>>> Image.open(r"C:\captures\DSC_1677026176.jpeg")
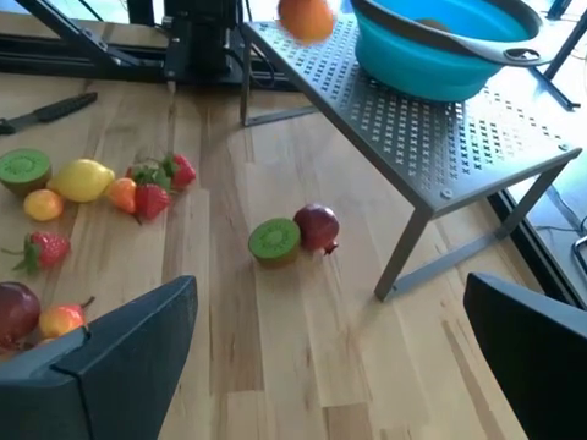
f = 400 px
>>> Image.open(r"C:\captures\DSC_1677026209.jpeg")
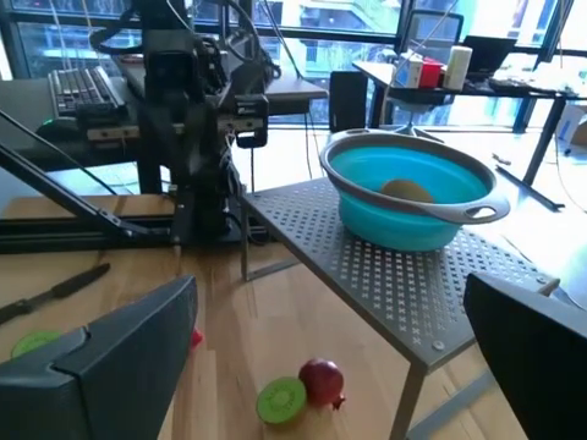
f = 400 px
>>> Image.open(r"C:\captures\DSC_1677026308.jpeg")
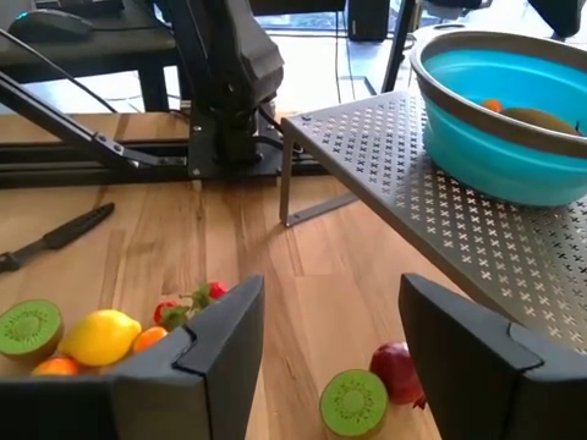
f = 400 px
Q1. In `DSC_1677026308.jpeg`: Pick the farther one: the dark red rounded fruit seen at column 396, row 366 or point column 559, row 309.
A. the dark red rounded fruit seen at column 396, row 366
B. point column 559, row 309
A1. A

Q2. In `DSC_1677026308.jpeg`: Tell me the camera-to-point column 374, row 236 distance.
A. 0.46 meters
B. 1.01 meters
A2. A

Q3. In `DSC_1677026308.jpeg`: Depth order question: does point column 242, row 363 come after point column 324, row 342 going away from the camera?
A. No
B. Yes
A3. A

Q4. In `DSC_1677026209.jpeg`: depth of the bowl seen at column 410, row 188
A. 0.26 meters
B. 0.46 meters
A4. B

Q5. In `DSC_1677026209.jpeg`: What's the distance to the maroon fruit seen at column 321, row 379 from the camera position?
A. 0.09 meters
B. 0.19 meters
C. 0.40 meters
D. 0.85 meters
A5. C

